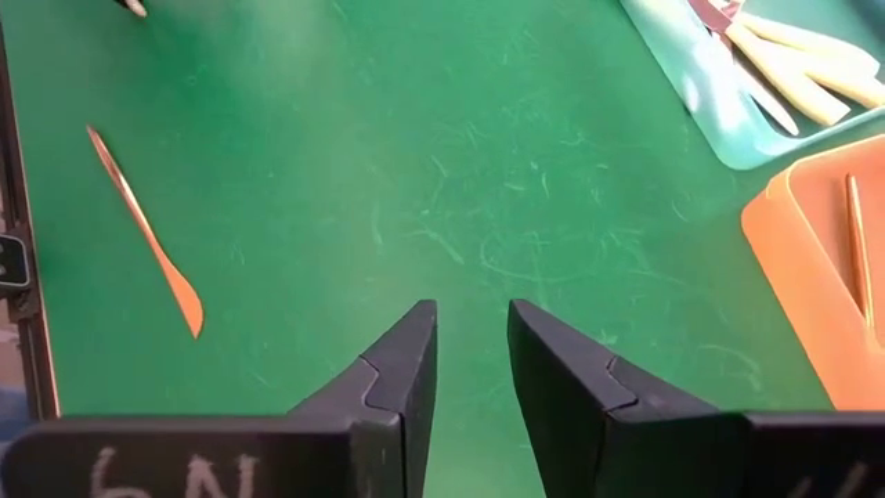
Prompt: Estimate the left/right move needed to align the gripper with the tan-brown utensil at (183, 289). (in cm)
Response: Left: 21.5 centimeters.

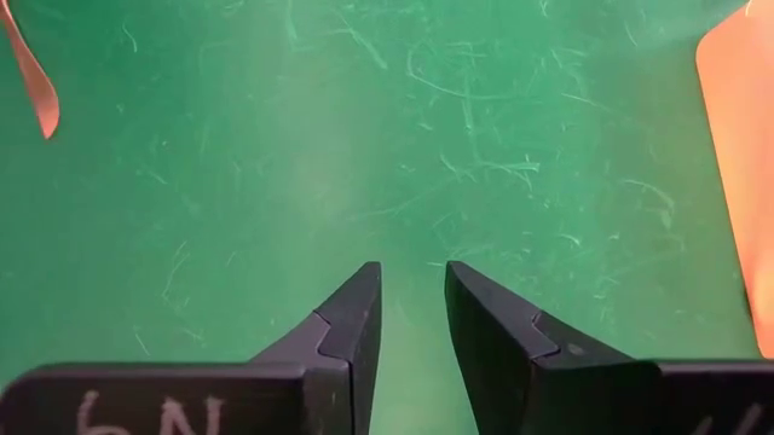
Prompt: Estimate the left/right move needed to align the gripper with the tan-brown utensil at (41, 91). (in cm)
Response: Left: 25.1 centimeters.

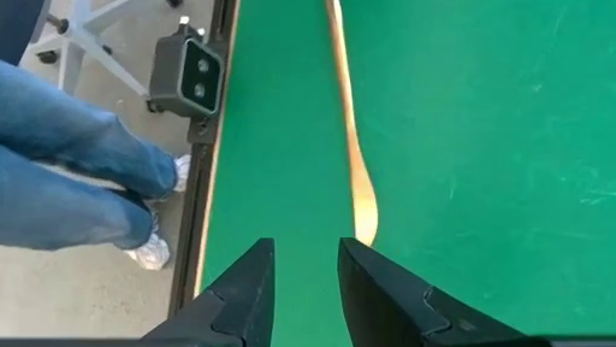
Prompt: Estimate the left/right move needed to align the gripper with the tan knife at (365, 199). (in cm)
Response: Right: 4.4 centimeters.

